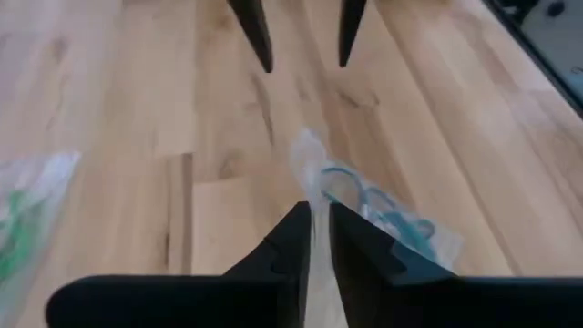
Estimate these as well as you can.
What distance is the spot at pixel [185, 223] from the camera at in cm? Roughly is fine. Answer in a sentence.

The spot at pixel [185, 223] lies at roughly 22 centimetres from the camera.

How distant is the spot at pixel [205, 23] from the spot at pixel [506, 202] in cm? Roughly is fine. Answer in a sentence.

The segment joining the spot at pixel [506, 202] and the spot at pixel [205, 23] has a length of 36 centimetres.

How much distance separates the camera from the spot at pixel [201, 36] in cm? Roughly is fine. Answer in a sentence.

From the viewpoint of this photo, the spot at pixel [201, 36] is 34 centimetres away.

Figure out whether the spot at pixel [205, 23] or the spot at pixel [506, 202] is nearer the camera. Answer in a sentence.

Of the spot at pixel [205, 23] and the spot at pixel [506, 202], the one nearer the lens is the spot at pixel [506, 202].

